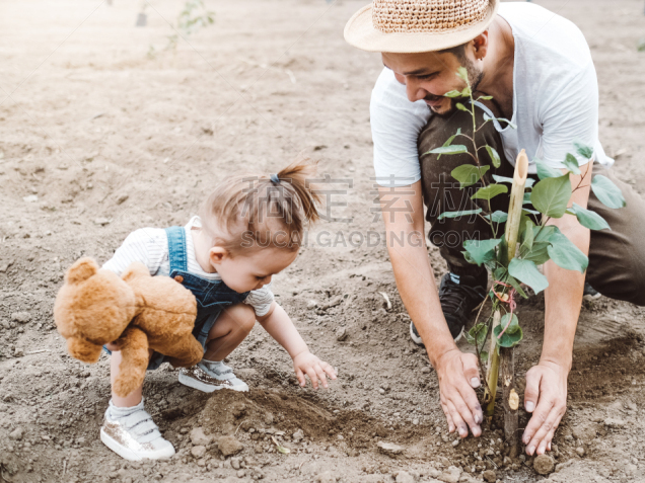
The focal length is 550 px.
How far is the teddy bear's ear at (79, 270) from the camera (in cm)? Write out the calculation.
Edges: (65, 282), (96, 262)
True span ≈ 7.7 cm
Span in pixels = sqrt((96 - 65)^2 + (282 - 262)^2) = 37 px
Distance from the camera = focal length * true span / span in pixels = 550 * 7.7 / 37 = 114.5 cm
